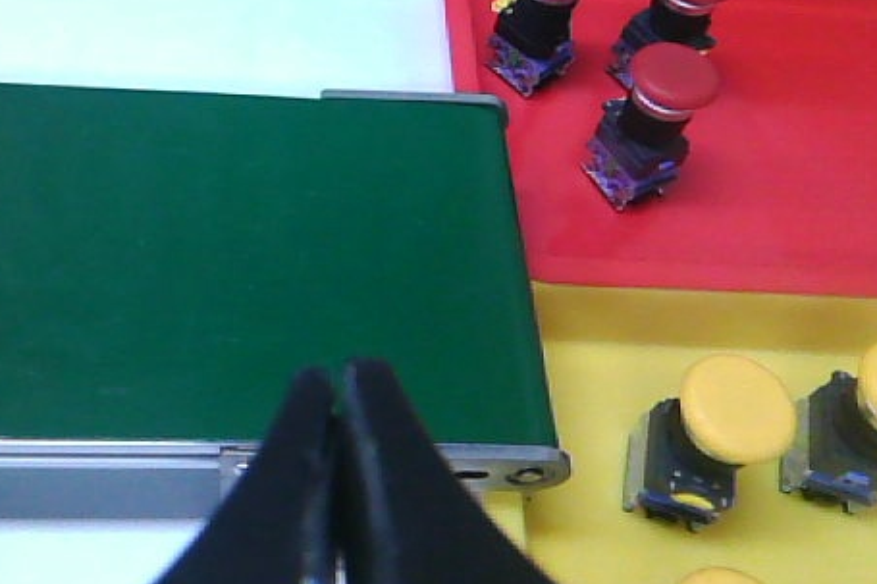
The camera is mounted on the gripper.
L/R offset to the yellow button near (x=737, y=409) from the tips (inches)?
5.0 inches to the right
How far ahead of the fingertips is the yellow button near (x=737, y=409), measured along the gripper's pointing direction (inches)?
about 6.6 inches
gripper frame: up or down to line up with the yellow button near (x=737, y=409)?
down
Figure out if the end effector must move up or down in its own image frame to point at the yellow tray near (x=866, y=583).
down
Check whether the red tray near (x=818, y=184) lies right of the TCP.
yes
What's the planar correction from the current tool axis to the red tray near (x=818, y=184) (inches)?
9.2 inches to the right, 3.8 inches down
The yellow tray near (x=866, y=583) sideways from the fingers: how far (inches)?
7.6 inches to the right
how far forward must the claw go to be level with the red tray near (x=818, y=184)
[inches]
about 13.6 inches
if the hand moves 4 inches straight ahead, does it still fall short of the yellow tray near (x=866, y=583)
yes
